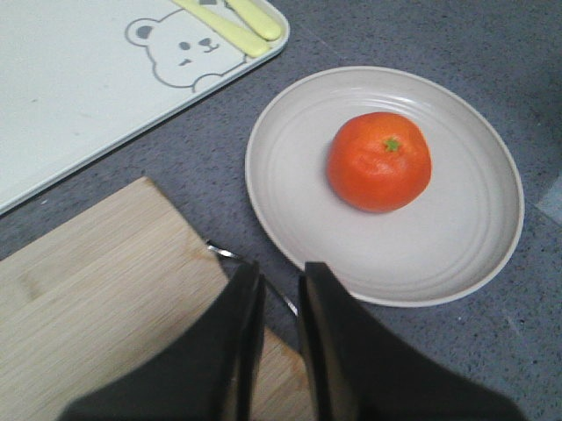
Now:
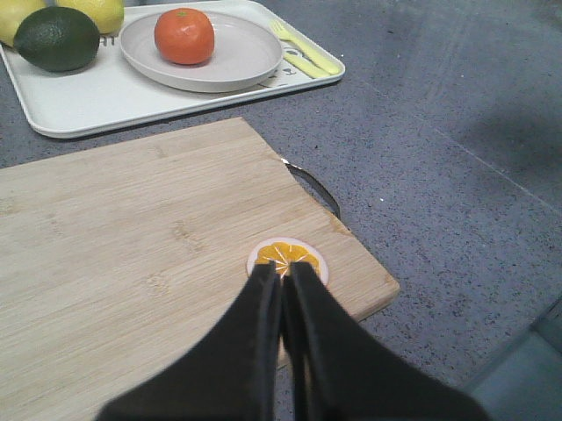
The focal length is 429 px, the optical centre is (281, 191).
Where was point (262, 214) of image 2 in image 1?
hidden
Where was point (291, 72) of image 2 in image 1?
[212, 45]
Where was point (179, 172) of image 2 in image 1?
[62, 325]
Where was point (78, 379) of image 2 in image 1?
out of view
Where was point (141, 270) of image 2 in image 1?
out of view
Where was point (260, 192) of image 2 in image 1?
hidden
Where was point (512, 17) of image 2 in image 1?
out of view
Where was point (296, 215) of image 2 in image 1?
hidden
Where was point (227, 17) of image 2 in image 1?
out of view
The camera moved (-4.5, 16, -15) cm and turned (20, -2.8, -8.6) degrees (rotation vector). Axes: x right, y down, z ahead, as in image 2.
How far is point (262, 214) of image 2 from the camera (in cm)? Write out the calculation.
Match in image 1: hidden, so can't triangulate
Estimated depth ≈ 34.8 cm
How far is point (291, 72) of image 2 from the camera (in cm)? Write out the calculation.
Match in image 1: (212, 45)
Lens distortion: small
Corrected for the turn = (212, 45) rotated by (-20, 2.8, 8.6) degrees = (247, 193)
Parallax in y = 193 − 72 = 121 px
Pixels from centre = 193 − 191 = 2 px
Depth = (focal length × move down − pixels from centre × move ahead) / parallax = (429 × 16 − 2 × (-15)) / 121 = (6864 − (-30)) / 121 = 6894 / 121 = 57.0 cm
